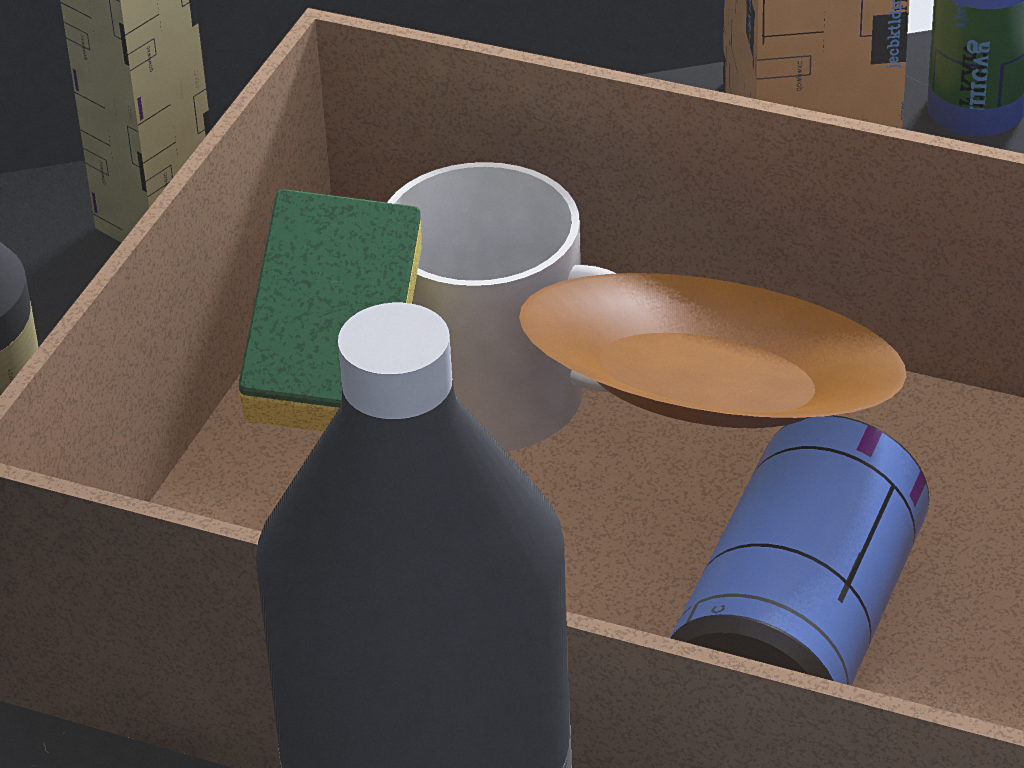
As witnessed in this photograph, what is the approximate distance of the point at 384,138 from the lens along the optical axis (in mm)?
1321

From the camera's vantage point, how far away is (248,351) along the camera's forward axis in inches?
45.78

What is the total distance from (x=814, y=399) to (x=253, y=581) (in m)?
0.228

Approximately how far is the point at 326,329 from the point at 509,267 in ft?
0.482

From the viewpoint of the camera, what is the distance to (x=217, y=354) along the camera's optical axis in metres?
1.277

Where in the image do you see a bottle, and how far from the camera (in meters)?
(413,577), 0.850 meters

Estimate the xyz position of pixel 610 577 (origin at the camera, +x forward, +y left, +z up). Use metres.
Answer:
(1.205, -0.038, -0.075)

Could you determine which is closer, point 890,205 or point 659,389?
point 659,389

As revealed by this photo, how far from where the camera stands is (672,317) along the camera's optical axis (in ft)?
3.976

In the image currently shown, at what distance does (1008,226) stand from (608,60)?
2.111 ft

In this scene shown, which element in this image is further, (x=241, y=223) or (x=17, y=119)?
(x=17, y=119)

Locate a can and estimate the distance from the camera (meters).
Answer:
(811,550), 1.119 meters

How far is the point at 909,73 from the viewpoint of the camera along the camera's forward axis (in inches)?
57.33

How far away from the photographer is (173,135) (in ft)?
4.394

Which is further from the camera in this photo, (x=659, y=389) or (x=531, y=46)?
(x=531, y=46)

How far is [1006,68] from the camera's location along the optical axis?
1.395 metres

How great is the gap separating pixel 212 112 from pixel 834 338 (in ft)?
2.252

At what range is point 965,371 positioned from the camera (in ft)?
4.196

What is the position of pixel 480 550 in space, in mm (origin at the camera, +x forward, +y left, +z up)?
(855, 9, -46)
